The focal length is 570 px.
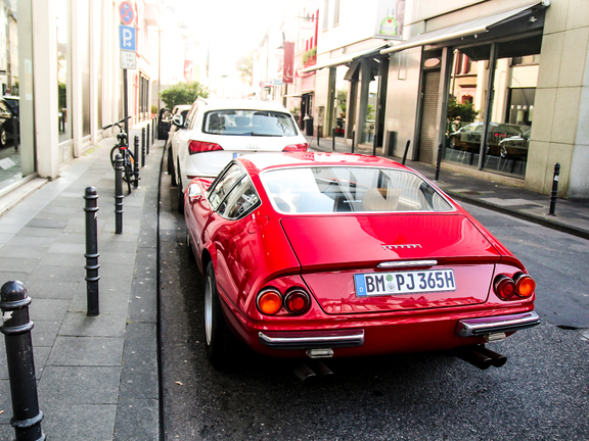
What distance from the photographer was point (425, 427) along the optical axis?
3.14 m

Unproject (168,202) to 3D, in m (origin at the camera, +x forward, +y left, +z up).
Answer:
(9.72, 2.18, 0.31)

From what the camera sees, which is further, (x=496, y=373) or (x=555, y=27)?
(x=555, y=27)

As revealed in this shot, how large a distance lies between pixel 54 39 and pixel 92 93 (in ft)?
23.6

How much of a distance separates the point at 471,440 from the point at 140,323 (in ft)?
7.99

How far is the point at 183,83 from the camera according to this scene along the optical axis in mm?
29929

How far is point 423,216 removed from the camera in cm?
363

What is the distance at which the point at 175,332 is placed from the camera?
4382 mm

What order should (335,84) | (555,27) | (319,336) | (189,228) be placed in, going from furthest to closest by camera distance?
(335,84)
(555,27)
(189,228)
(319,336)

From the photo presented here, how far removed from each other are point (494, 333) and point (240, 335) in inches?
55.8

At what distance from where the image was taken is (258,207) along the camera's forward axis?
3633mm

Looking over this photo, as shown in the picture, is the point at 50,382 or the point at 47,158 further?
the point at 47,158

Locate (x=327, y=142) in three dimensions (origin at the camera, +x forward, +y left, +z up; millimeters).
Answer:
(27643, -1619, 3818)

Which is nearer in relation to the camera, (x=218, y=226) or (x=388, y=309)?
(x=388, y=309)

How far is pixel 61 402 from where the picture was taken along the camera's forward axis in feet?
9.87

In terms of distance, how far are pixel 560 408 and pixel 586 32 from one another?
10.5 m

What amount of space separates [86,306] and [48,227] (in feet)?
9.87

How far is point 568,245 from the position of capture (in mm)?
7981

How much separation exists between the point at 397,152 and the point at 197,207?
54.3ft

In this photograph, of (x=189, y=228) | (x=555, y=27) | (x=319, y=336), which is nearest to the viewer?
(x=319, y=336)

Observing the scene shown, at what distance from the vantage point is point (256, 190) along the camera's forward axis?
3842 millimetres

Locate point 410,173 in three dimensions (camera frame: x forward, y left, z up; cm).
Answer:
(425, -87, 36)

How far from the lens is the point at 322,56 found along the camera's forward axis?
31721mm
